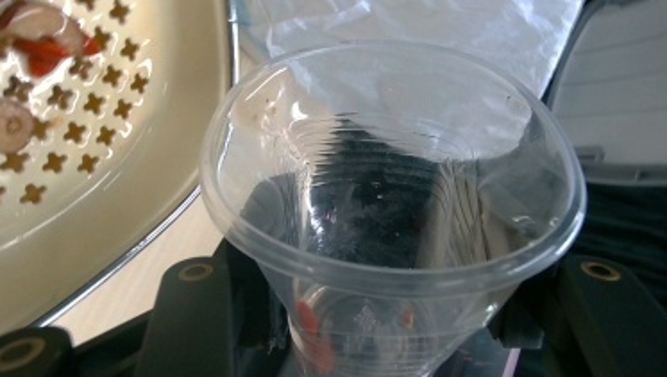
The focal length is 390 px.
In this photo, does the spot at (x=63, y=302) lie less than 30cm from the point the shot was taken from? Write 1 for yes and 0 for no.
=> 1
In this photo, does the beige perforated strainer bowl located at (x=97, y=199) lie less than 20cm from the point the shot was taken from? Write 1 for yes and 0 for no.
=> 1
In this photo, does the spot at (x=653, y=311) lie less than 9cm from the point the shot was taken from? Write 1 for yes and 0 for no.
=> 1
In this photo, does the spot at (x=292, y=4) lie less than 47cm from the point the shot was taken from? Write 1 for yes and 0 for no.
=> 1
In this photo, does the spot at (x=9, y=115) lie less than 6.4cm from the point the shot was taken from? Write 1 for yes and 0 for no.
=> 0
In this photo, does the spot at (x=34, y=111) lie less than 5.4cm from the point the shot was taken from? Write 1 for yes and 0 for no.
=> 0
